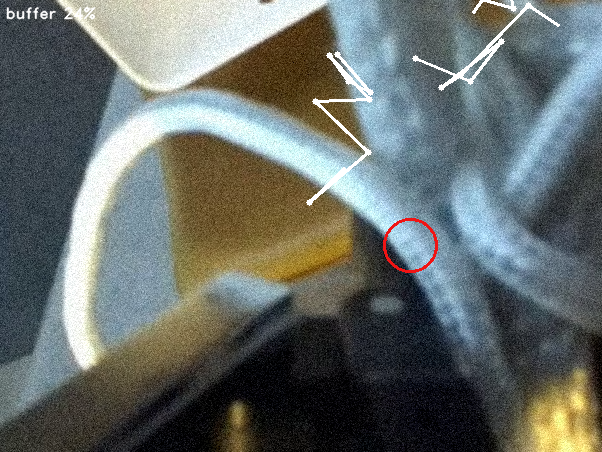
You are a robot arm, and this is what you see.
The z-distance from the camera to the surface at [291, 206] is 69.8 centimeters.
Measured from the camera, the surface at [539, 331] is 13.8 centimeters away.
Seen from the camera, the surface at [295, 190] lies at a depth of 70.4 centimeters.
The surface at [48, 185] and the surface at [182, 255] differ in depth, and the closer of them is the surface at [182, 255].
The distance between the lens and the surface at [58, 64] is 167.2 centimeters.
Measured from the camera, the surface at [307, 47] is 77.9 centimeters away.
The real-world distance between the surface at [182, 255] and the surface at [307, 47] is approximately 18.8 centimeters.
